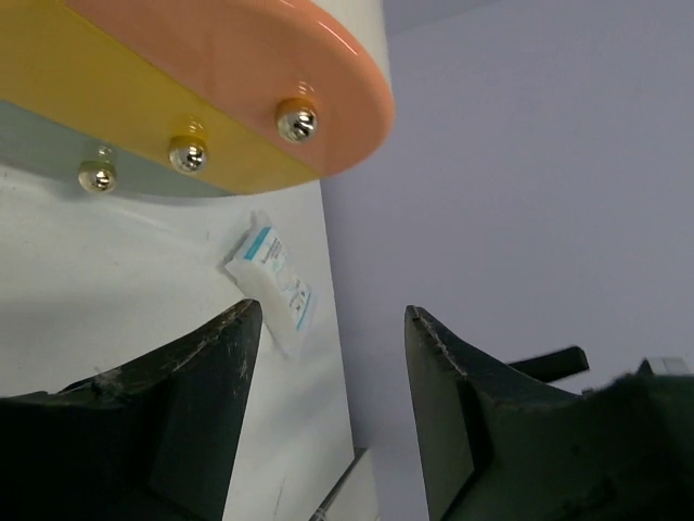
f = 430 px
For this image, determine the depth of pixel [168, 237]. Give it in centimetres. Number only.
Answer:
40.4
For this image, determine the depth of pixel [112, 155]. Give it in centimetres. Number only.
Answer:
26.3
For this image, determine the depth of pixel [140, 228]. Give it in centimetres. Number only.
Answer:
37.5
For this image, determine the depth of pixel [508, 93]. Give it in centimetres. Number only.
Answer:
62.1
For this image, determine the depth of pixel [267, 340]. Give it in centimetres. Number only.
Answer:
53.7
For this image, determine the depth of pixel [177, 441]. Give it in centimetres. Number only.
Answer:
8.1
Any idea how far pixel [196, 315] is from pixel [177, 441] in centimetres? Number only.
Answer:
36.7
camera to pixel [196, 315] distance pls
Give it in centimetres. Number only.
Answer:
42.9
